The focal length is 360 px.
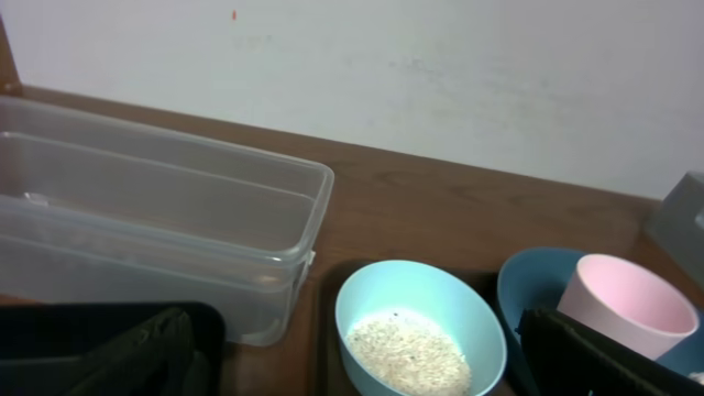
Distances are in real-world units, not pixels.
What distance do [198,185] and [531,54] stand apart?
1.641ft

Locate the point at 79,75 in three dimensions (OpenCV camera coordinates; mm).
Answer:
(-449, -201, 577)

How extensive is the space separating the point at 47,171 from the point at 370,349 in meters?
0.35

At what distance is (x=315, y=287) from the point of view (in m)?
0.33

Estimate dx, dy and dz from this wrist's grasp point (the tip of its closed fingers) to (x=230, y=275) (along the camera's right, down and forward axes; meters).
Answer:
(-0.075, 0.013, 0.122)

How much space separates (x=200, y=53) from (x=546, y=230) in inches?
22.56

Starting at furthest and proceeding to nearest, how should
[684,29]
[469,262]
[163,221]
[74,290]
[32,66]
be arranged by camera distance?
1. [32,66]
2. [684,29]
3. [469,262]
4. [163,221]
5. [74,290]

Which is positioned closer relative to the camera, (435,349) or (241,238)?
(435,349)

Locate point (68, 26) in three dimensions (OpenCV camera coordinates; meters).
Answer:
(-0.436, -0.262, 0.538)

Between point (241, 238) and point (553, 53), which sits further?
point (553, 53)

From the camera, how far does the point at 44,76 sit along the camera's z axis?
580 millimetres

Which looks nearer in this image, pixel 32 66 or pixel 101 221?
pixel 101 221

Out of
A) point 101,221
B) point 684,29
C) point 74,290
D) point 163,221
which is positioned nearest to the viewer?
point 101,221

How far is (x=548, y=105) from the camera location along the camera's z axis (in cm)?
56.8

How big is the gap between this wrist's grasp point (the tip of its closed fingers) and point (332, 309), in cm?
22.0

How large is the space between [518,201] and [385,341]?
371 mm

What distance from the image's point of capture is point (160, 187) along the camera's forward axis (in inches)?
13.47

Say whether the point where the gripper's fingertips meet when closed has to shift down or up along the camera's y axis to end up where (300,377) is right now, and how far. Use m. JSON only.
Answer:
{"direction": "down", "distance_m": 0.093}

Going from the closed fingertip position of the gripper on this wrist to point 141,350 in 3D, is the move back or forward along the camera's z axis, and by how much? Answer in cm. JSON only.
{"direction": "back", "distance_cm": 2.2}

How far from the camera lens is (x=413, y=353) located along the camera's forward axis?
10.28 inches

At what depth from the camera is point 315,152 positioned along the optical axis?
563 millimetres

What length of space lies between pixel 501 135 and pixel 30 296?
2.022 feet

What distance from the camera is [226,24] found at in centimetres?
52.8

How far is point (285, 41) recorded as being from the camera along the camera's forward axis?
538 millimetres

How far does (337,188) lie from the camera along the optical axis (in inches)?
18.90

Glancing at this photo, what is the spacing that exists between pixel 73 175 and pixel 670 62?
2.602 feet

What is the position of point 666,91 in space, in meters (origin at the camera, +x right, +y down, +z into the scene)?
(0.486, -0.167, 0.553)
